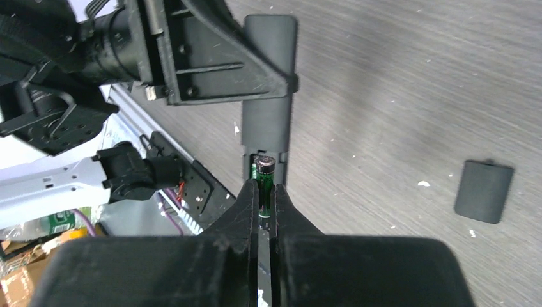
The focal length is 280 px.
In the comparison between the remote control at (267,122) and the spot at (126,235), the closer to the camera is the remote control at (267,122).
The range from the camera to the flat black cover at (484,190) is 0.267 m.
The spot at (453,185) sits 0.286 m from the camera.
In camera coordinates, the spot at (143,112) has a depth of 0.603 m.
The spot at (451,43) appears at a camera distance of 0.275 m.
The distance from the spot at (300,243) to the flat black cover at (484,190) is 0.310 m.
The spot at (449,74) appears at a camera distance of 0.278 m.
The spot at (300,243) appears at a camera distance of 0.034 m.
